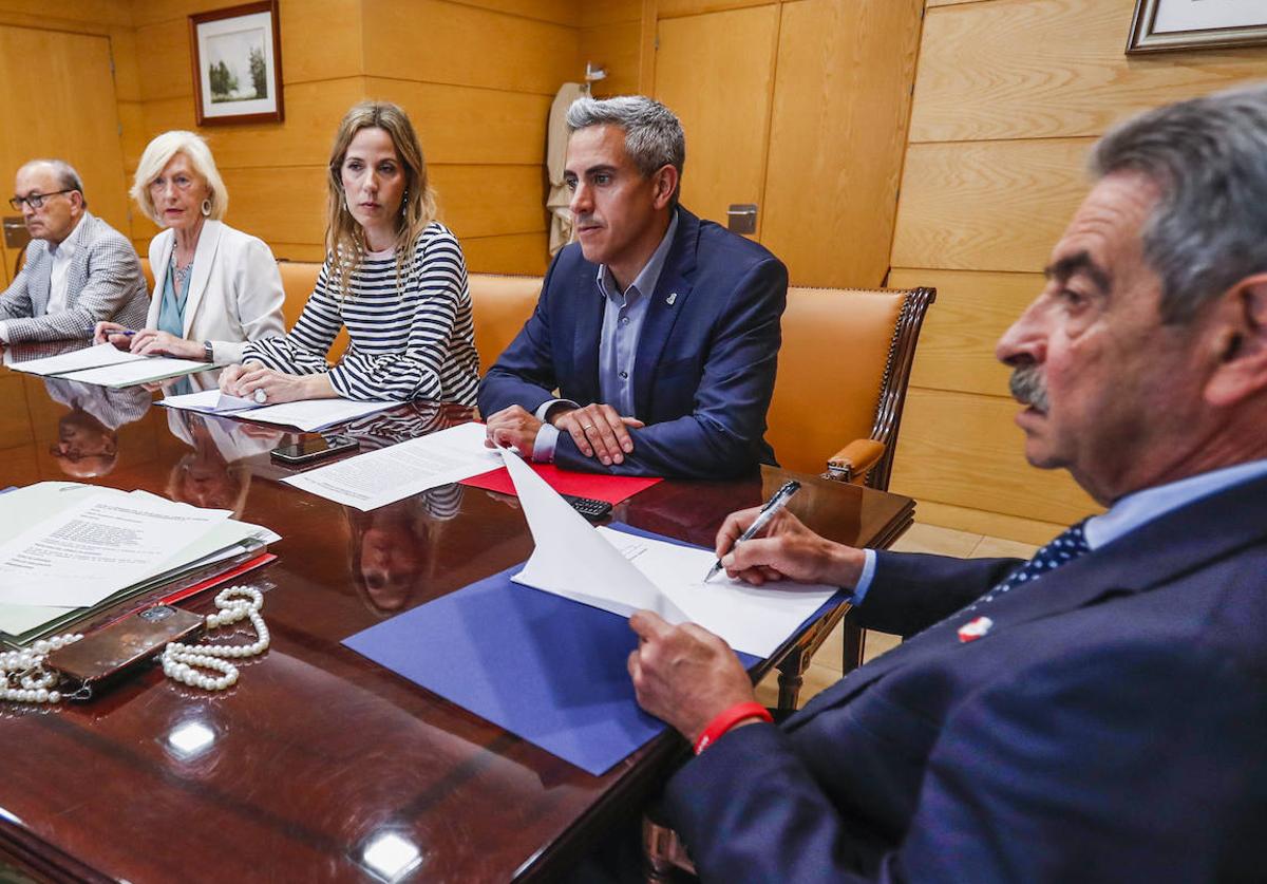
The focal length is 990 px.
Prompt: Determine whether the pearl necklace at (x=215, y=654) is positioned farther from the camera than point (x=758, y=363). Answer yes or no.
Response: no

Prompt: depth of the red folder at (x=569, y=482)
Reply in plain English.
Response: It's about 132.2 centimeters away.

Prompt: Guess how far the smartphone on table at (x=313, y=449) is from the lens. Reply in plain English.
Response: I'd estimate 139.6 centimeters.

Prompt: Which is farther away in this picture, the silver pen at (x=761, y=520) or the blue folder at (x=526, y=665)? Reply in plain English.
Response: That's the silver pen.

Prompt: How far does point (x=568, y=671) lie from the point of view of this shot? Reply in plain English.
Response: About 82.7 centimeters from the camera.

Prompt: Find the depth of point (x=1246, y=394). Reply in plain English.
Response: The camera is 63.6 centimeters from point (x=1246, y=394).

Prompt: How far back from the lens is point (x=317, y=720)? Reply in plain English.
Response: Roughly 75.9 centimeters.

